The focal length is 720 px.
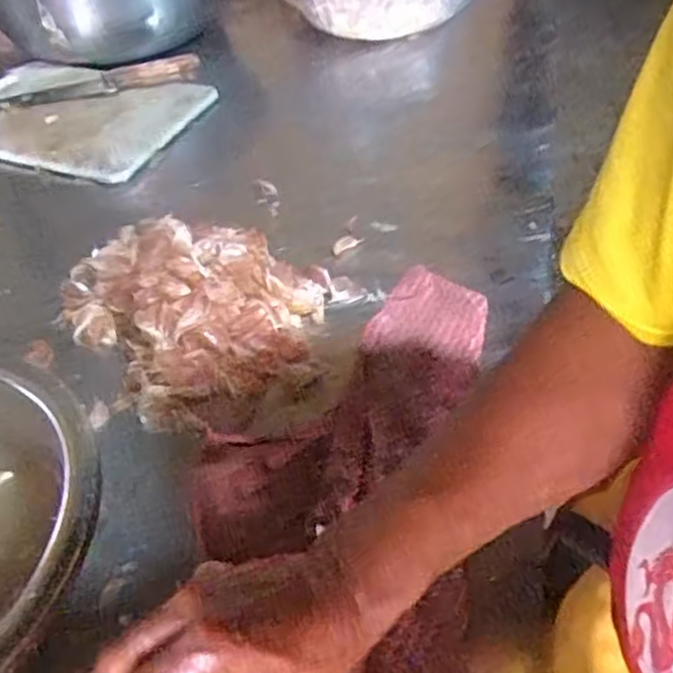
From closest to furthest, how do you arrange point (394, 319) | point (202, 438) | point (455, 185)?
point (202, 438) < point (394, 319) < point (455, 185)

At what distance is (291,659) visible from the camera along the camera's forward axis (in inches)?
12.52

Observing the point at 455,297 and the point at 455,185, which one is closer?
the point at 455,297

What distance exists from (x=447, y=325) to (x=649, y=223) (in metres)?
0.294

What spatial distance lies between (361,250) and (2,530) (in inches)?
16.38

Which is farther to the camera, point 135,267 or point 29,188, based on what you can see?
point 29,188

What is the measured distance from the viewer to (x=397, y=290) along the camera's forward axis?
669 millimetres

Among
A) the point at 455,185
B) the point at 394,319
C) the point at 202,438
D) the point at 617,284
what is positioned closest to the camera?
the point at 617,284

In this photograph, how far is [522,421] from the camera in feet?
1.276

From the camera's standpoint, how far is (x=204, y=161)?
88.7cm

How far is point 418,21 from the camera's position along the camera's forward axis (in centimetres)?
106.1

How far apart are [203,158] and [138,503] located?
0.517 m

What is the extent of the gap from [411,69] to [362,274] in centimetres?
47.6

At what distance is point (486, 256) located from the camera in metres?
0.710

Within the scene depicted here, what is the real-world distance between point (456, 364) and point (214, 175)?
17.53 inches

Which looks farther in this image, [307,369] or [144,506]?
[307,369]

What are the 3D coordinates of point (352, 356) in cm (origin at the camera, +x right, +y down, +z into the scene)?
(1.3, 1.7, 60.3)

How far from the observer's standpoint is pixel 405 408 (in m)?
0.551

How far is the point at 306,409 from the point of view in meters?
0.568

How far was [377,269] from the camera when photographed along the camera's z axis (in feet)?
2.299

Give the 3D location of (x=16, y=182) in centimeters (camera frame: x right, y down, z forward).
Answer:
(-39.2, -19.0, 86.2)

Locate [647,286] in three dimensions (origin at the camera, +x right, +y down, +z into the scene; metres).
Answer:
(0.144, -0.023, 0.349)

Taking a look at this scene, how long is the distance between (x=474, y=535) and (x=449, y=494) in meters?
0.023
